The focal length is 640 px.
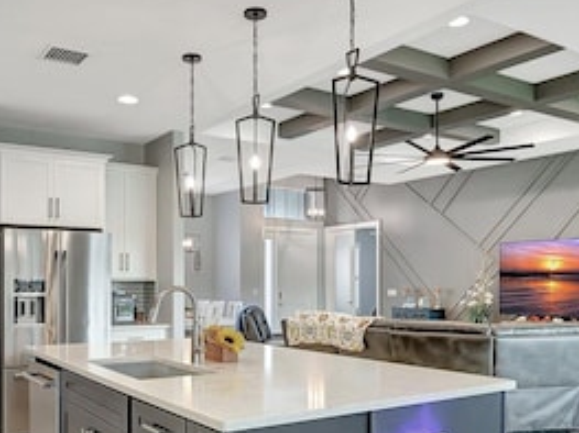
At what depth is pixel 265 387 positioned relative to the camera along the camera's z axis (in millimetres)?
2241

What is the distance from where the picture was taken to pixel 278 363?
2.90 meters

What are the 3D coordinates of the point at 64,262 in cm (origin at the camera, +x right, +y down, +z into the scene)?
(-188, 39, 514)

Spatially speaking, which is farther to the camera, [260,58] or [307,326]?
[307,326]

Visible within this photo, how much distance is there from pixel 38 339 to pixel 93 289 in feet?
2.02

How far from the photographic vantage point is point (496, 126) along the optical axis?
26.4ft

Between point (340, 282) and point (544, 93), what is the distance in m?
5.92

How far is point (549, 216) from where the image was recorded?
850 centimetres

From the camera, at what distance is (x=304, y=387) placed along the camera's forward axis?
7.36 ft

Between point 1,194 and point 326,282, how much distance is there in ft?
24.3

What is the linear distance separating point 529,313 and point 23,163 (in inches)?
247

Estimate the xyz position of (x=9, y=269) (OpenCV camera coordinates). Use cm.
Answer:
(-226, 43, 493)

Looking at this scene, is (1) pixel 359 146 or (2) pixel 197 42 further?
(1) pixel 359 146

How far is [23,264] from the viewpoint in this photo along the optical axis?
4987 mm

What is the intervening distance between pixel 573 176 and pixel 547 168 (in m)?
0.37

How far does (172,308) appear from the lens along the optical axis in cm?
615

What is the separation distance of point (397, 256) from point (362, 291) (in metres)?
1.07

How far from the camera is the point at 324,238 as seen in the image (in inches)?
465

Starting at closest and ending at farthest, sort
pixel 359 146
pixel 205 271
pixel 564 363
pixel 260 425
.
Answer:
pixel 260 425, pixel 564 363, pixel 359 146, pixel 205 271

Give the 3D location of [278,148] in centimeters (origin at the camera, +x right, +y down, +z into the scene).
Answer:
(-17, -78, 783)

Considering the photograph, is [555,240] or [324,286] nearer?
[555,240]

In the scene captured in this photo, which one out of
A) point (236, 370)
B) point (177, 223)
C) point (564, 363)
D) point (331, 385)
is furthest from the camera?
point (177, 223)

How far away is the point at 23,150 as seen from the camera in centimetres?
530
